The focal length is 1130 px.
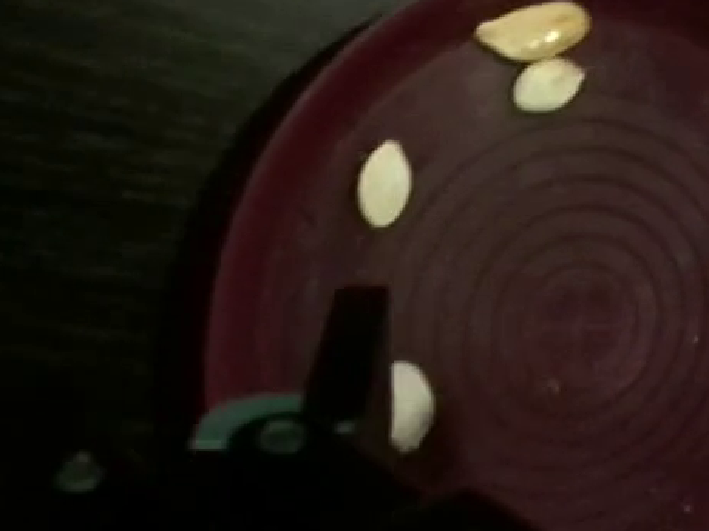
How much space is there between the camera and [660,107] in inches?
10.35

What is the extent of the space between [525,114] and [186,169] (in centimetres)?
7.6

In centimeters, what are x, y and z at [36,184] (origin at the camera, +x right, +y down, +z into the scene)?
(-6.2, -1.6, 23.1)

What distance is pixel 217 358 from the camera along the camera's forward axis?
0.228 metres

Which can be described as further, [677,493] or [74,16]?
[677,493]

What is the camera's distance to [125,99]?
233 millimetres

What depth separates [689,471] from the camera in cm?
28.6

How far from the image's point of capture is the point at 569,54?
0.830ft

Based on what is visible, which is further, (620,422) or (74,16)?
(620,422)

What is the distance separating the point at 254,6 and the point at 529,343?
99 millimetres

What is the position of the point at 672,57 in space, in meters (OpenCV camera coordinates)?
(0.076, -0.049, 0.261)

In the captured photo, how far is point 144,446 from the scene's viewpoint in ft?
0.813

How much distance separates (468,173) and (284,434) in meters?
0.144

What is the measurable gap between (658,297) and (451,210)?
6.0cm

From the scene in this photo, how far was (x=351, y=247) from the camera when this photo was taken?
24.7 centimetres

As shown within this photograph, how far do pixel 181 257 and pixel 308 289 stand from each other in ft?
0.089

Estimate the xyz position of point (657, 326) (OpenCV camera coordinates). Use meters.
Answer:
(0.075, 0.015, 0.274)

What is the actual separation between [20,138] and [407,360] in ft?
0.307

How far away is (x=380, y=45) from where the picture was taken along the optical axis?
0.229 metres

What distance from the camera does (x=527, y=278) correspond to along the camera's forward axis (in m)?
0.261

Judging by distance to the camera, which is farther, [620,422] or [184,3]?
[620,422]
